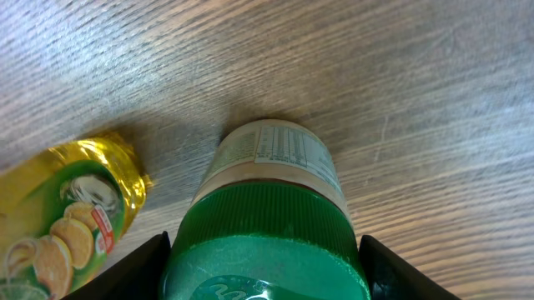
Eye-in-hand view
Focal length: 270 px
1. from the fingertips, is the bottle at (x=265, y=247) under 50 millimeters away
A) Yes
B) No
A
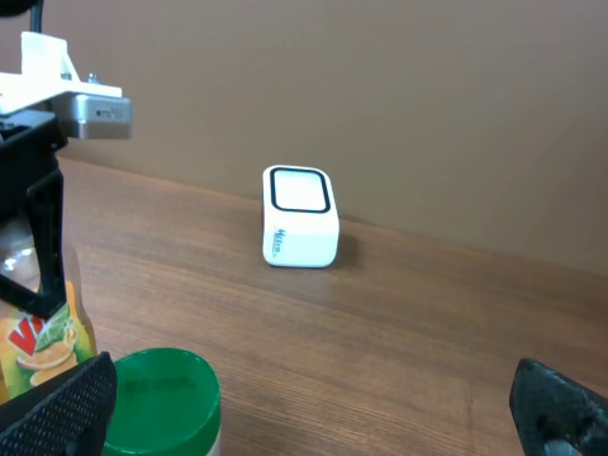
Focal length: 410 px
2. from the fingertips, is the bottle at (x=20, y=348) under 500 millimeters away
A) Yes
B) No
A
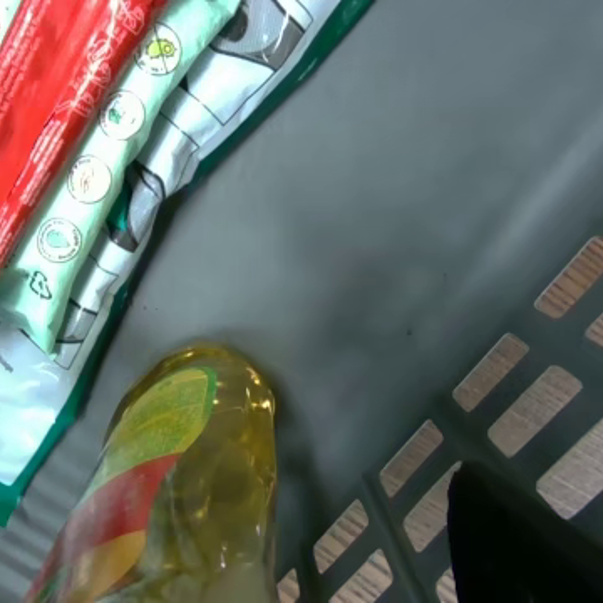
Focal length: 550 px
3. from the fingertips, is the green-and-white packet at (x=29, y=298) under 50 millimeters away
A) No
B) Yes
A
